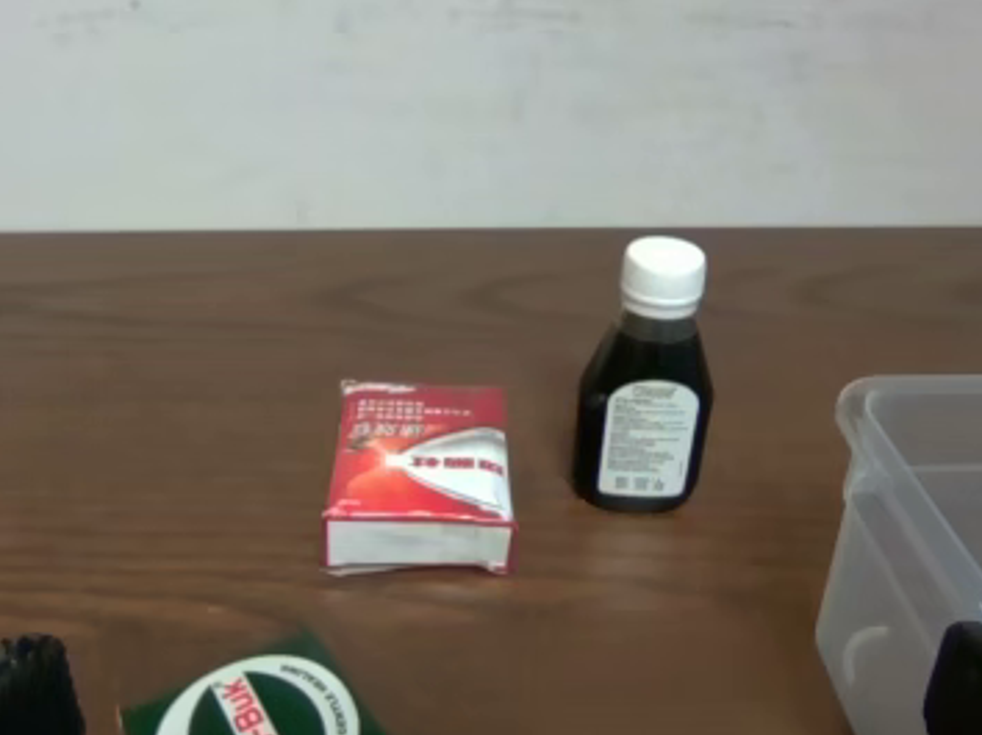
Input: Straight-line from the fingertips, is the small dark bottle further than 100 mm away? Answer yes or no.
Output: yes
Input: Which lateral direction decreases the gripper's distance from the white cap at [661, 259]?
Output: right
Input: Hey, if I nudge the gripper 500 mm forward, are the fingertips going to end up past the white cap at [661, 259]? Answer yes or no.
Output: yes
